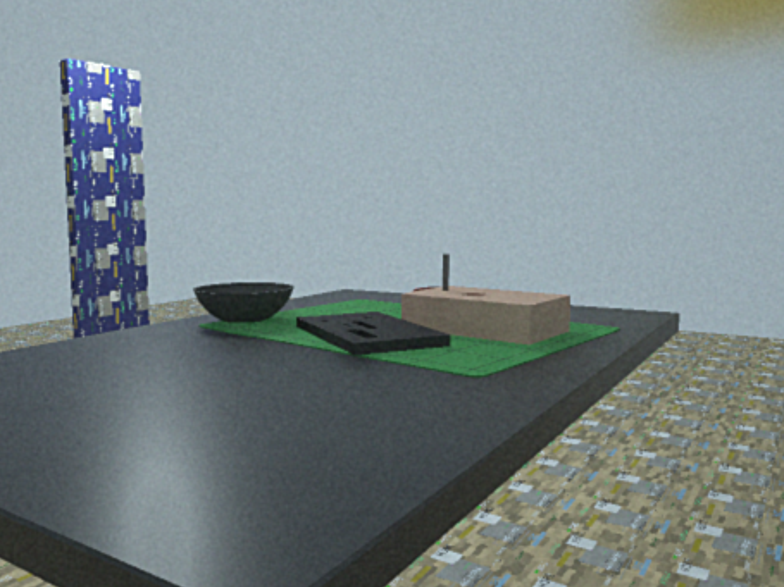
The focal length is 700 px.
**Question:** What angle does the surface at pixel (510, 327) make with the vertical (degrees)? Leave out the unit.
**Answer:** 0

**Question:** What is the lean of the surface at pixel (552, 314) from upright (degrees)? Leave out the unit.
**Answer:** 0

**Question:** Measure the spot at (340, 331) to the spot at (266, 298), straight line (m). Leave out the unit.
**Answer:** 0.150

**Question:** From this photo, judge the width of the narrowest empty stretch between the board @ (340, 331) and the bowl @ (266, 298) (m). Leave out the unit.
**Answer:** 0.041

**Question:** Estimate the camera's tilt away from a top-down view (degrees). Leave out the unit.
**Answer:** 83

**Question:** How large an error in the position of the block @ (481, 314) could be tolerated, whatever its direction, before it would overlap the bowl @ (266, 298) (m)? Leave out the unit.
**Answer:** 0.151

